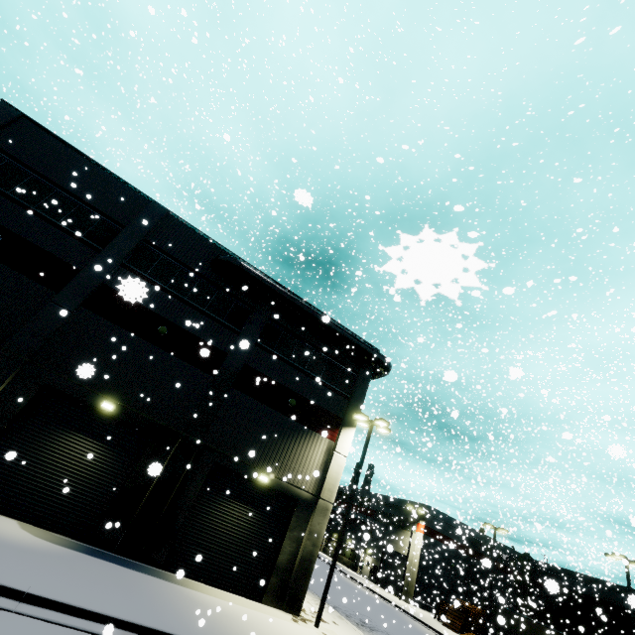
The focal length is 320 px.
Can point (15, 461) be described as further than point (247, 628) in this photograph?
Yes

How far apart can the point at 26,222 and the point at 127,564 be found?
50.9ft

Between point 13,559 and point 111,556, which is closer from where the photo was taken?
point 13,559

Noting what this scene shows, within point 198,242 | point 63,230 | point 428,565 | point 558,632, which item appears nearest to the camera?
point 63,230

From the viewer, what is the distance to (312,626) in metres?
14.4

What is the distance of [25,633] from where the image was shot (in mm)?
6805

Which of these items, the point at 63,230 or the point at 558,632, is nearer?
the point at 63,230

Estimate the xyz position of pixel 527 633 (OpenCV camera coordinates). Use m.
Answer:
(21.75, 32.75, 32.91)

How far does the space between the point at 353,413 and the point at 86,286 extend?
15.9 m

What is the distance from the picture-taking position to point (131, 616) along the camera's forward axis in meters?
8.58

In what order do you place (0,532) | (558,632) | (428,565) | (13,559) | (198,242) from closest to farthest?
1. (13,559)
2. (0,532)
3. (198,242)
4. (558,632)
5. (428,565)

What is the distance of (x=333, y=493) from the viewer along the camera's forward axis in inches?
693

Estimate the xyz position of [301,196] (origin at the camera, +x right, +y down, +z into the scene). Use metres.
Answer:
(-0.07, -0.52, 1.38)

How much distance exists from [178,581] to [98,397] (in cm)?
825

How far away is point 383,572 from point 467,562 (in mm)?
11597

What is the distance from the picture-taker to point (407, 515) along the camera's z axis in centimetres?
4497

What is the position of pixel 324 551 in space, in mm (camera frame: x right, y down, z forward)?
(1288, 40431, 54938)

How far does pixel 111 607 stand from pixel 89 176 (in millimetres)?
18697

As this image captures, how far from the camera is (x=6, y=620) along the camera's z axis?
22.8 feet

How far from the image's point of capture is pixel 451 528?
4384cm

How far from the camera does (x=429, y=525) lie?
42.0m

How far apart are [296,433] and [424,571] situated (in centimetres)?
3651

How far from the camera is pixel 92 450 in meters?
13.7
